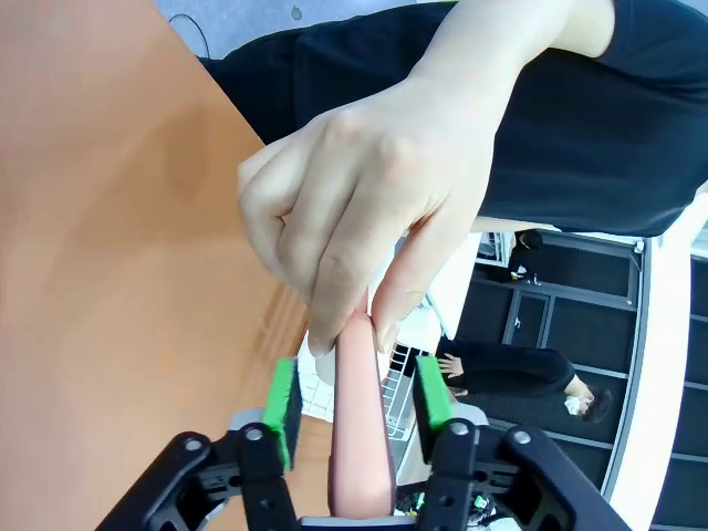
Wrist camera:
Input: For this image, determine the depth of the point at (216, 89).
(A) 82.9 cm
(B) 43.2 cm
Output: (B) 43.2 cm
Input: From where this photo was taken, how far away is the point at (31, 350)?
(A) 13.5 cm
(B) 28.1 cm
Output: (B) 28.1 cm
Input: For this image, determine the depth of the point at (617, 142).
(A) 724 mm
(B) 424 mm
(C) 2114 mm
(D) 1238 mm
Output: (B) 424 mm
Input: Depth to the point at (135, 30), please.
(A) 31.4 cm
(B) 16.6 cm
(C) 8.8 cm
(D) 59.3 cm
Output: (A) 31.4 cm
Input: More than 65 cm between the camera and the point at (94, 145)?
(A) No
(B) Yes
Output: (A) No
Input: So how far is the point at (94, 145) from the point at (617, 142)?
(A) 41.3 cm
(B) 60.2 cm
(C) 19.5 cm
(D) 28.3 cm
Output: (B) 60.2 cm
